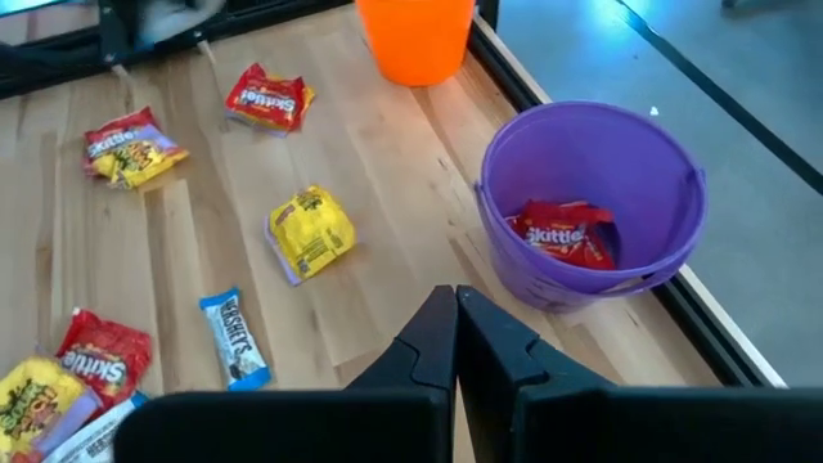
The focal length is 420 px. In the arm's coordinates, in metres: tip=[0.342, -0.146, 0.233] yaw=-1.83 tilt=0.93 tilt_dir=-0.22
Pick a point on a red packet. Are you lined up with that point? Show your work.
Red packet: at (565, 232)
Where the gripper would land, going straight down: (448, 429)
Error right in the image ≈ 0.105 m
Error up in the image ≈ 0.151 m
Image right, in the arm's axes = (cos(yaw), sin(yaw)) = (cos(-1.83), sin(-1.83)) = (-0.256, -0.967)
Image up, in the arm's axes = (-sin(yaw), cos(yaw)) = (0.967, -0.256)
Move = error right × image right + error up × image up = 0.105 × (-0.256, -0.967) + 0.151 × (0.967, -0.256) = (0.119, -0.140) m
New position = tip + move = (0.342, -0.146) + (0.119, -0.140) = (0.461, -0.286) m
Distance to move = √(0.119² + (-0.140)²) = 0.184 m
Lined up (within 0.02 m)? 0.184 ≥ 0.02, so no
